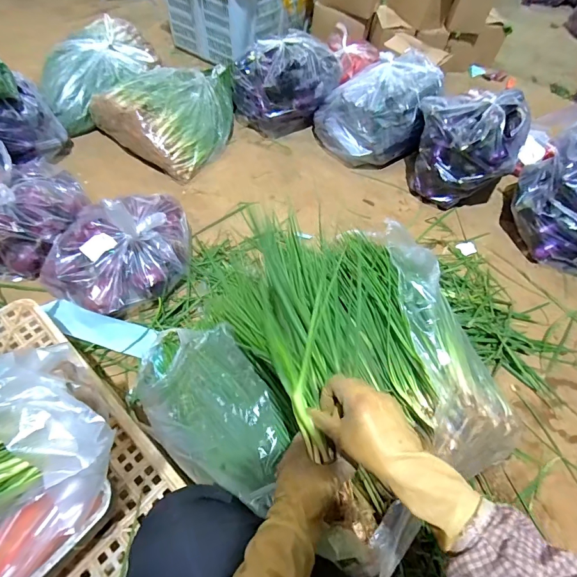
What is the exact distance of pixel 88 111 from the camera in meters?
1.26

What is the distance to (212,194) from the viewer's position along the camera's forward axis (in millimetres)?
1225

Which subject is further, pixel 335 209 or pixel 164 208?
pixel 335 209

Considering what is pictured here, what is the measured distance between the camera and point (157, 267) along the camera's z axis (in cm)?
91.4

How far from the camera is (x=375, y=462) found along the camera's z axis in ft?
1.18

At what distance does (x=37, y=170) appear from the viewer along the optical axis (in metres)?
1.07

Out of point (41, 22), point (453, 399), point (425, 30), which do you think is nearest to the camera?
point (453, 399)

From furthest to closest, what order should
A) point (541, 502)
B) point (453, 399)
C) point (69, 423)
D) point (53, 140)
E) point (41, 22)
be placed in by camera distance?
1. point (41, 22)
2. point (53, 140)
3. point (541, 502)
4. point (453, 399)
5. point (69, 423)

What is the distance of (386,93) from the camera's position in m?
1.19

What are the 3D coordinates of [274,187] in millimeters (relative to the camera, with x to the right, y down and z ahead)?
(-45, -335, 1251)

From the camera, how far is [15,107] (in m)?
1.07

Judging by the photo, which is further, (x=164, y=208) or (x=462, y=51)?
(x=462, y=51)

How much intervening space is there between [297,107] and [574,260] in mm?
1004

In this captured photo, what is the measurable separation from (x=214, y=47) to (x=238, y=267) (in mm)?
1111

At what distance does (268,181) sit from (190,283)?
48.2cm

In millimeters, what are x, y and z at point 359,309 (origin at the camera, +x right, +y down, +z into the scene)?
(132, 40, 701)

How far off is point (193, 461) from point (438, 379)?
1.346 ft

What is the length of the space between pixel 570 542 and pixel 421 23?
6.296 ft

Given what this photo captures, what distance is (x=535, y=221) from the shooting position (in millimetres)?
1105

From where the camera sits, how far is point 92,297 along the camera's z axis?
2.799 feet

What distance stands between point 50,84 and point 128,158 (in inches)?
13.70

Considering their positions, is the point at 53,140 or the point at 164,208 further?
the point at 53,140

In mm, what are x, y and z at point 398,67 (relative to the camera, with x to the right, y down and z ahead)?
(375, -755, 1295)
